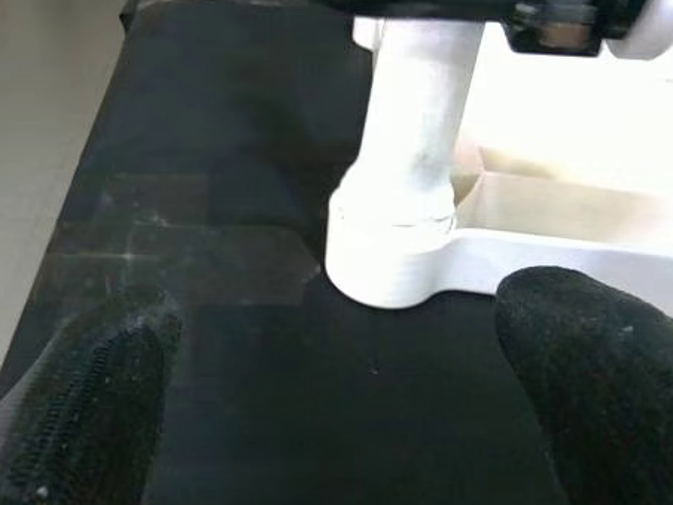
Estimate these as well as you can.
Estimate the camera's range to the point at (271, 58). 50.2 centimetres
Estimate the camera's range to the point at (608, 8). 16.8 centimetres
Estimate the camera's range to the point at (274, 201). 34.1 centimetres
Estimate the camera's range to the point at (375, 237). 25.7 centimetres
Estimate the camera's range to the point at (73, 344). 7.5 centimetres
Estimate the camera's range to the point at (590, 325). 8.1 centimetres
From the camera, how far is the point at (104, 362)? 7.4 centimetres
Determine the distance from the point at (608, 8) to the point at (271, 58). 37.0 centimetres
